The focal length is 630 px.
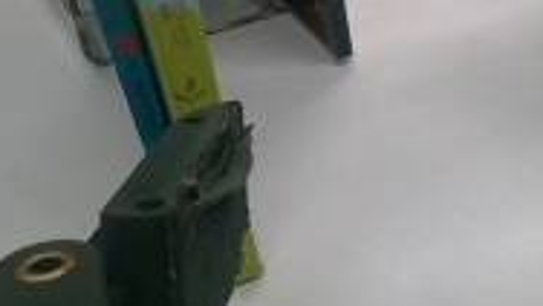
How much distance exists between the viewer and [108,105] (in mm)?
242

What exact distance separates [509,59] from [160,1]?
0.176 meters

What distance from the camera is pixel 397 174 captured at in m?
0.200

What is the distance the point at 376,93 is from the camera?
0.766 ft

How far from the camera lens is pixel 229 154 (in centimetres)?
9.3

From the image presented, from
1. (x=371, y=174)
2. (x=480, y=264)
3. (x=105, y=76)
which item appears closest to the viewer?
(x=480, y=264)

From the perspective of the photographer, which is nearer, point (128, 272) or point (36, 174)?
point (128, 272)

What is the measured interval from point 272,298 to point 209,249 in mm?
92

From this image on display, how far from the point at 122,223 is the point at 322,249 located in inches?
4.51

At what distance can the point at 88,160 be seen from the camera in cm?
21.9

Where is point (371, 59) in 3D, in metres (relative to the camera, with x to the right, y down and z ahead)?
(0.041, -0.038, 0.252)

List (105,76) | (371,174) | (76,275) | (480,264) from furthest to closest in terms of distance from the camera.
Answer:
1. (105,76)
2. (371,174)
3. (480,264)
4. (76,275)

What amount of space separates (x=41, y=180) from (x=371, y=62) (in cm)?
12.7

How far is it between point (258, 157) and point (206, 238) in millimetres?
131

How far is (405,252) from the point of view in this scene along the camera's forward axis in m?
0.177

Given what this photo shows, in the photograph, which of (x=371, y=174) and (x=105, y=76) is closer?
(x=371, y=174)

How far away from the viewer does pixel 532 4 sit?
0.913ft

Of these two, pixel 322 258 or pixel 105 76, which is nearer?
pixel 322 258

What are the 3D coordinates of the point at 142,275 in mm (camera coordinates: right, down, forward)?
(-14, 13, 73)

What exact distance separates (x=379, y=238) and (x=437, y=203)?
0.023 m

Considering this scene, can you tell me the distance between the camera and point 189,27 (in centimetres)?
12.0

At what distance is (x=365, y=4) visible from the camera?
28.7cm

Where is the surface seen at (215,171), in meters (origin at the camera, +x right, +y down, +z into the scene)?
(-0.007, 0.002, 0.086)
